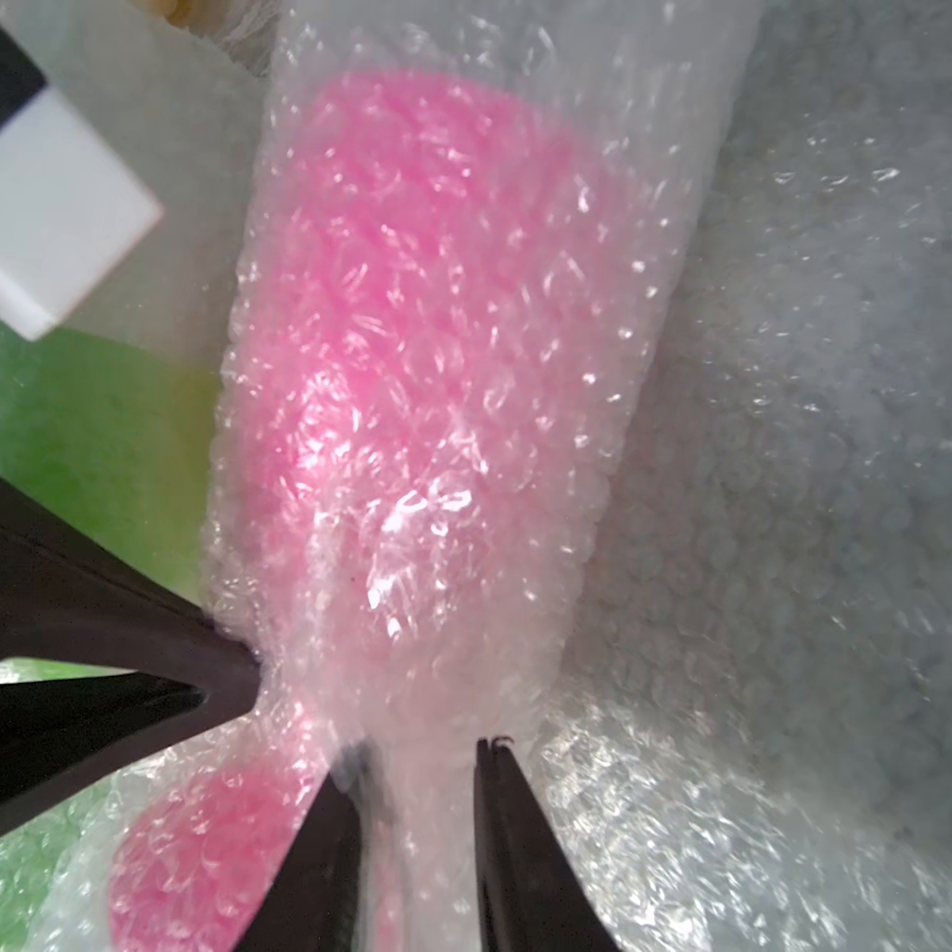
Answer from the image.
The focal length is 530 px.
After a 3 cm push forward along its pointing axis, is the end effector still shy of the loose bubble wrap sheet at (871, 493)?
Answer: yes
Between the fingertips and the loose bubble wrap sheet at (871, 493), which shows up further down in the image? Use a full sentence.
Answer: In the image, the fingertips appear further down.
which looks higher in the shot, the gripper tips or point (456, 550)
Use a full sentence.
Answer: Point (456, 550) is higher in the shot.
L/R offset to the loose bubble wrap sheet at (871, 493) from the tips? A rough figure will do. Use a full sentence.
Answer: Taken left-right from the claw, the loose bubble wrap sheet at (871, 493) is located 11 cm to the right.
